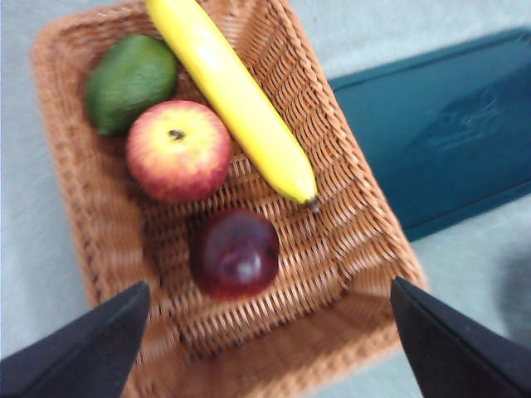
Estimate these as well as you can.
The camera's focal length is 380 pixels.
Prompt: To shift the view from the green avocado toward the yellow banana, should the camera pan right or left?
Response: right

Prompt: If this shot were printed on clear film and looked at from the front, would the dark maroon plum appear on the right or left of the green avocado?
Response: right

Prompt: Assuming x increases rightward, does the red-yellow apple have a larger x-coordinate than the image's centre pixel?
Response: no

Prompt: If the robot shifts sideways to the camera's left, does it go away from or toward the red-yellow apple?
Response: toward

